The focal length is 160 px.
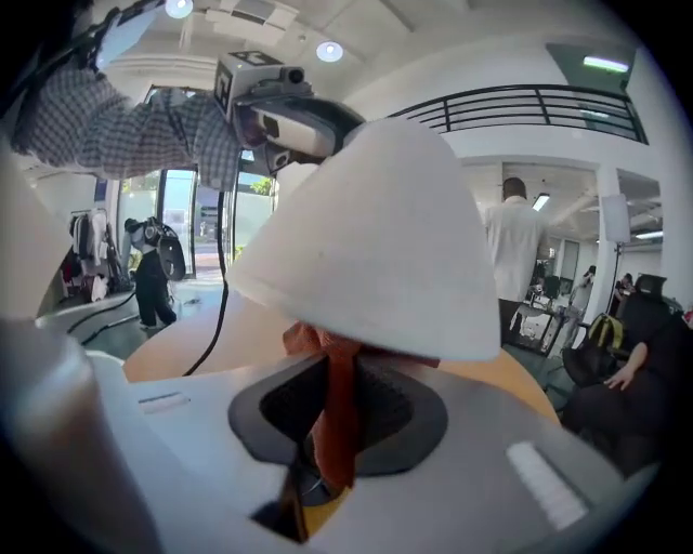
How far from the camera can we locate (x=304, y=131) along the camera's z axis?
0.356 feet

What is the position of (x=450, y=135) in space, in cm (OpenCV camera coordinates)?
(147.7, -190.3, 162.6)

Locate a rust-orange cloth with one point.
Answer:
(338, 400)

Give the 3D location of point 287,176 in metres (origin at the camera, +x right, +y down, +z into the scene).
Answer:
(-1.311, -2.198, 3.325)

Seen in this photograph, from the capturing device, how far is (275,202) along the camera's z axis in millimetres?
3418

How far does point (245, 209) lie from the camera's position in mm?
3147

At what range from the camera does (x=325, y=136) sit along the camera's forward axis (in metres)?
0.108

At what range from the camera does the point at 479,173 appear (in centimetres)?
192.7

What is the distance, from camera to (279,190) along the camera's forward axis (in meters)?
3.317

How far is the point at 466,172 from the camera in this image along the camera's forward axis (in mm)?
2033

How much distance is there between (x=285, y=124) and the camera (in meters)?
0.111

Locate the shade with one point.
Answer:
(379, 239)
